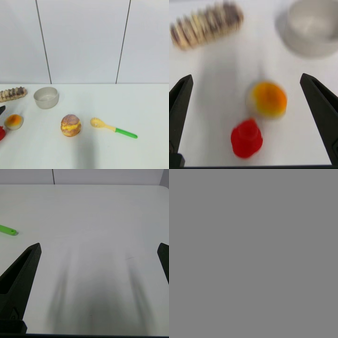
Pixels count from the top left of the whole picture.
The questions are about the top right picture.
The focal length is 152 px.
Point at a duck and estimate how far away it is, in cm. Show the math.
Position in the image: (246, 138)
Edge pixels: (238, 124), (253, 154)
Span in pixels = √((253 - 238)² + (154 - 124)²) = 34 px
Real span ≈ 4.5 cm
Depth = focal length · real span / span in pixels = 152 · 4.5 / 34 = 20.1 cm
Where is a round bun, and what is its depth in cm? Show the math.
Position in the image: (268, 99)
Edge pixels: (260, 115), (275, 84)
Span in pixels = √((275 - 260)² + (115 - 84)²) = 34 px
Real span ≈ 5.2 cm
Depth = focal length · real span / span in pixels = 152 · 5.2 / 34 = 23.2 cm
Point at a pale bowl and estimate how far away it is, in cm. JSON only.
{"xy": [321, 28], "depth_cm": 30.5}
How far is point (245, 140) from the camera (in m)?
0.198
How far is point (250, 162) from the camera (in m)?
0.216
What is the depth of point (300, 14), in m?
0.294
